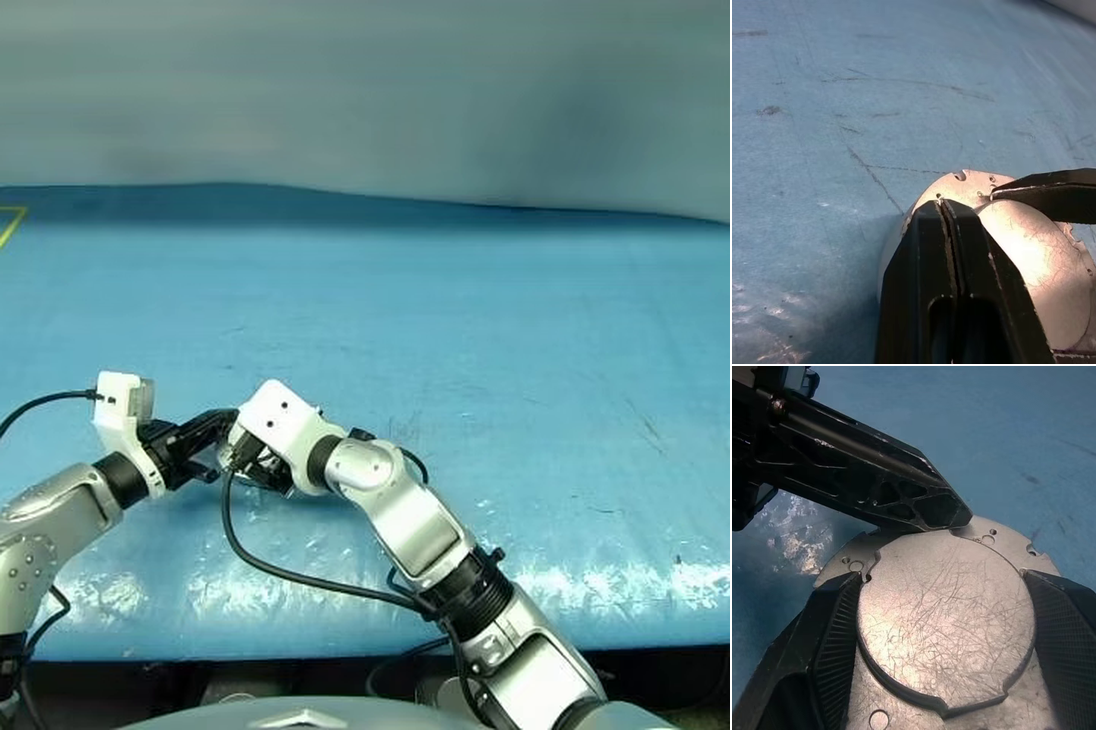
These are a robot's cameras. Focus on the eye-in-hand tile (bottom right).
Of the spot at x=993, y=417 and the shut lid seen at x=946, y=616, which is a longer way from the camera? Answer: The spot at x=993, y=417 is the more distant one.
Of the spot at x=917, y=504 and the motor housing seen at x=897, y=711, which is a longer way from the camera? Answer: The spot at x=917, y=504 is the more distant one.
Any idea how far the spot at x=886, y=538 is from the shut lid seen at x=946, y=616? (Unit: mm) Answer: ~38 mm
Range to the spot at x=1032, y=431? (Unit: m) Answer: Maybe 0.242 m.
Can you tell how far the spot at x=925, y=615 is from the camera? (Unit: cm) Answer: It's roughly 8.7 cm from the lens.
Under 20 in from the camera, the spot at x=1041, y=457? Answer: Yes.
